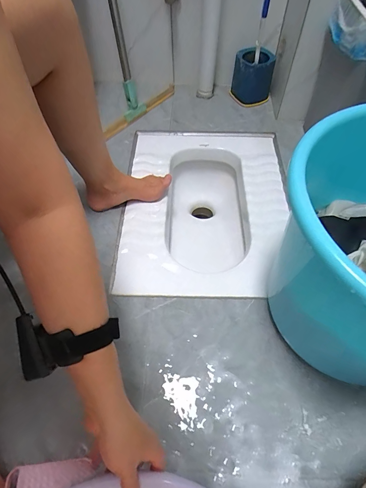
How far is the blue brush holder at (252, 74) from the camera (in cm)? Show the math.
Opposite edges: (255, 47), (245, 105)
True size ≈ 19.0 cm
Size in pixels = sqrt((255 - 245)^2 + (105 - 47)^2) = 59 px
Focal length ≈ 290 px
Depth = focal length * true size / size in pixels = 290 * 19.0 / 59 = 93.4 cm
